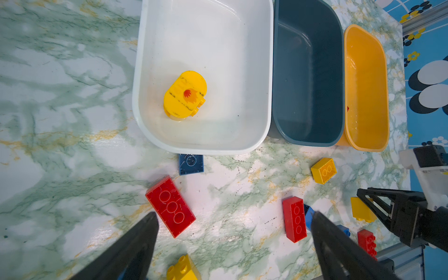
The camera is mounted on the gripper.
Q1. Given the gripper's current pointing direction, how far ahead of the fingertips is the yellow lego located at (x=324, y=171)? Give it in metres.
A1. About 0.188 m.

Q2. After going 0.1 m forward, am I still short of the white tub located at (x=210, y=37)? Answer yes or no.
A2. yes

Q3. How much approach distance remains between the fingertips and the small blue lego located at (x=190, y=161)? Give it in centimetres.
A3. I'd say 11.2 cm.

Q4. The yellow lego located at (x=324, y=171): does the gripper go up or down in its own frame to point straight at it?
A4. In gripper coordinates, the vertical direction toward the yellow lego located at (x=324, y=171) is down.

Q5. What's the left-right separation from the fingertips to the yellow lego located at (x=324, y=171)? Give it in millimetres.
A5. Best guess: 188 mm to the right.

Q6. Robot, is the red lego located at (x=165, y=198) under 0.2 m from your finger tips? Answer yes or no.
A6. yes

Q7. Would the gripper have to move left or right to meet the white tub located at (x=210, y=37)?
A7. From what I can see, left.

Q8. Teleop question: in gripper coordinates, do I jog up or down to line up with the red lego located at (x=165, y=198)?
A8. To aim directly at the red lego located at (x=165, y=198), the end effector must shift, in its own frame, down.

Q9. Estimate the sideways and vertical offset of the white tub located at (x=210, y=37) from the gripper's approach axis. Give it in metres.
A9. Aligning the claw with the white tub located at (x=210, y=37) in the tool frame takes 0.033 m to the left and 0.099 m up.

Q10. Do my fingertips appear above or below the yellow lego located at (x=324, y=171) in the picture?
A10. The fingertips appear below the yellow lego located at (x=324, y=171) in the picture.

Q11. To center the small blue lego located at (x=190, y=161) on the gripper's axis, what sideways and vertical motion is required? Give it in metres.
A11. It's 0.056 m to the left and 0.043 m down in the gripper's frame.

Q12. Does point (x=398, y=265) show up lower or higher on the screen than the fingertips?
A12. Point (x=398, y=265) is lower in the image.

